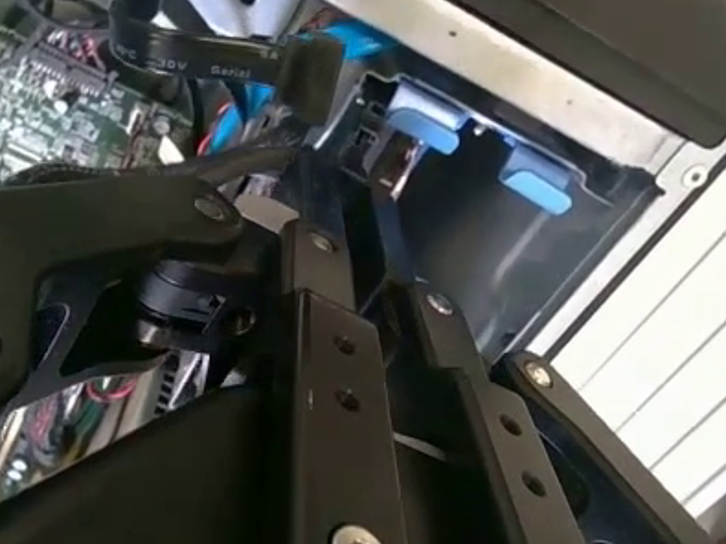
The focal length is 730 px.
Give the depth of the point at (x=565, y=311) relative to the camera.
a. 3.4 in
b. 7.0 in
b.
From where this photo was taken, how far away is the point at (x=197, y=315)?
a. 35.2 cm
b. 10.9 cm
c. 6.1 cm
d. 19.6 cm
b.
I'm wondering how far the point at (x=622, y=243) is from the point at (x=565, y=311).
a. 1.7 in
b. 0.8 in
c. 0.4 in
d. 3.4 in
b.
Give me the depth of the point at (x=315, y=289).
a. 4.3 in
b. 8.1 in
a.
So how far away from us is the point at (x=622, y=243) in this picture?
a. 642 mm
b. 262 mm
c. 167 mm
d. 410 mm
c.
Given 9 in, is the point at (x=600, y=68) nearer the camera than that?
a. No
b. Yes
b.
